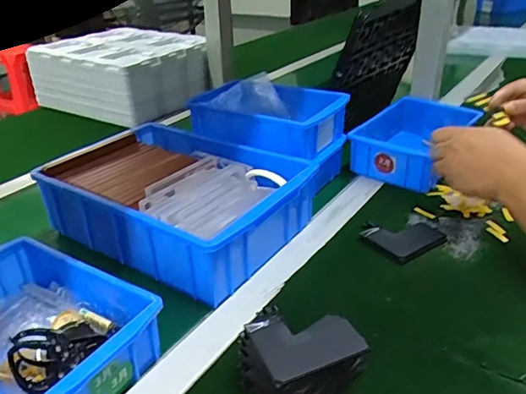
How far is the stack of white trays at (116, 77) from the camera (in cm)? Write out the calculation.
Edges: (35, 95), (207, 59)
Actual size ≈ 39.9 cm
Size in the image = √((207 − 35)² + (95 − 59)²) = 176 px
Focal length ≈ 480 px
Distance = focal length × actual size / size in the image = 480 × 39.9 / 176 = 108.8 cm
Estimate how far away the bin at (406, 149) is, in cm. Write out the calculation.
Edges: (350, 168), (483, 114)
Actual size ≈ 22.8 cm
Size in the image = √((483 − 350)² + (168 − 114)²) = 144 px
Distance = focal length × actual size / size in the image = 480 × 22.8 / 144 = 76.0 cm
